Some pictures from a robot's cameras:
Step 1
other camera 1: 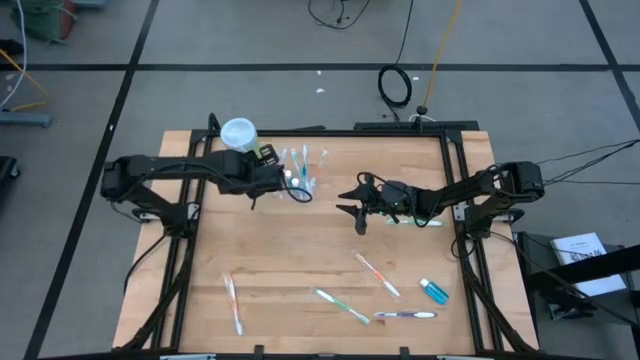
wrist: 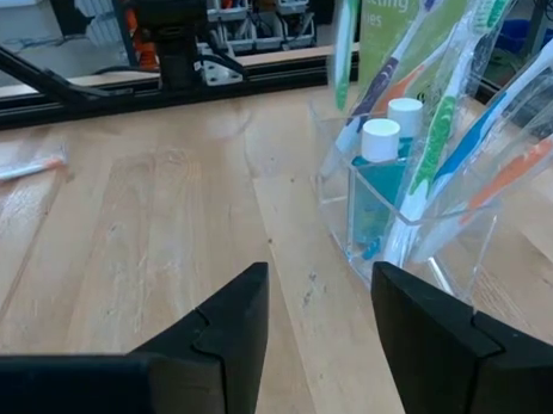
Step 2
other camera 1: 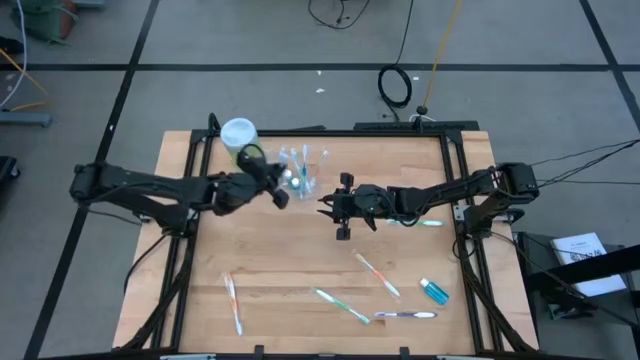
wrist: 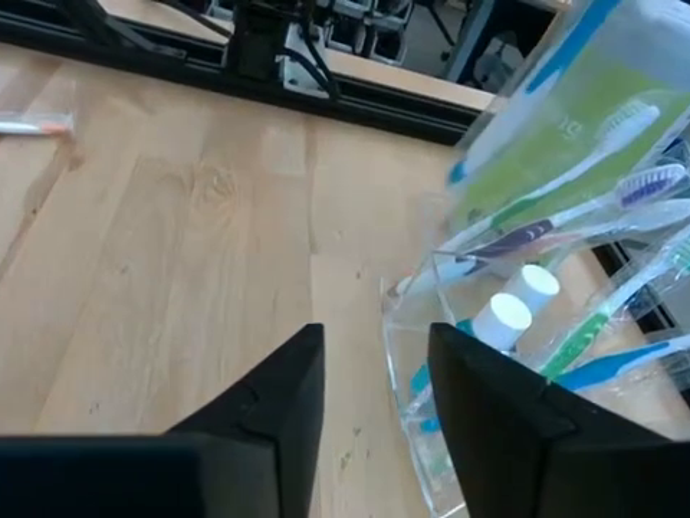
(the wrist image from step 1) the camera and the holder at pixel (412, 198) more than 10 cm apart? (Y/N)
Y.
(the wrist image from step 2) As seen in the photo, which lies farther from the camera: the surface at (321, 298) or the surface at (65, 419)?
The surface at (321, 298).
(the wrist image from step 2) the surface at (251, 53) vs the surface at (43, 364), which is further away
The surface at (251, 53).
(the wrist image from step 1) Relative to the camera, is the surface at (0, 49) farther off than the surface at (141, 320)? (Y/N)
Y.
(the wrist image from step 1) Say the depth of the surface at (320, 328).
23.7 cm.
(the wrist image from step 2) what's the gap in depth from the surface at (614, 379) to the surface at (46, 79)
17.5 cm.
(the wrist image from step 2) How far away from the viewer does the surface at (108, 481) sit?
3.5 cm.
